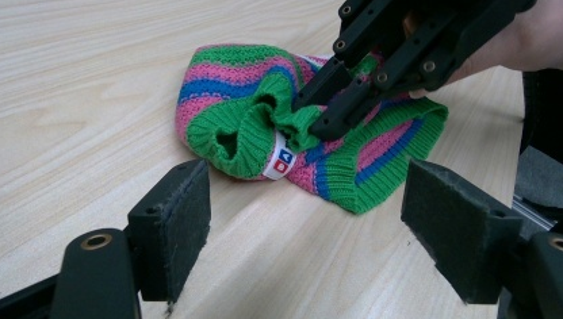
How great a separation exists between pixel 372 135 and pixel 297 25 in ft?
0.550

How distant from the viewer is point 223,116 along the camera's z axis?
158mm

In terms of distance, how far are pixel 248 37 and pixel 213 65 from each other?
0.340ft

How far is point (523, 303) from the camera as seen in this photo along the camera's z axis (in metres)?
0.062

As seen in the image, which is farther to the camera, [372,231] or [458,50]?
[372,231]

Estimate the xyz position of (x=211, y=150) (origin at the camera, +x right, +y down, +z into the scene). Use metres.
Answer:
(-0.035, -0.004, 0.148)

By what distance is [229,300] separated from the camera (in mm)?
127

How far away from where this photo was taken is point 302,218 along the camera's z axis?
0.162 meters

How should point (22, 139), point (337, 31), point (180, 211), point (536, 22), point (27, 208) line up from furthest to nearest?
point (337, 31), point (536, 22), point (22, 139), point (27, 208), point (180, 211)

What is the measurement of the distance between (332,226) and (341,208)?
0.046 ft

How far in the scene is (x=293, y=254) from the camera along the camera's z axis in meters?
0.147

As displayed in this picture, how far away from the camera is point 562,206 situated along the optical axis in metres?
1.222

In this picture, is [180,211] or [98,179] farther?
[98,179]

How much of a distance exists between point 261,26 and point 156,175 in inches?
7.76

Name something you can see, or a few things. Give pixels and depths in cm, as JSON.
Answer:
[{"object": "garment", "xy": [232, 112], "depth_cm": 16.2}]

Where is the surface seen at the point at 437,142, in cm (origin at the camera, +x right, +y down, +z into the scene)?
(12.6, -1.4, 23.5)

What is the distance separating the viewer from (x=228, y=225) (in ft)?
0.488

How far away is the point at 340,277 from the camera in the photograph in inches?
5.70
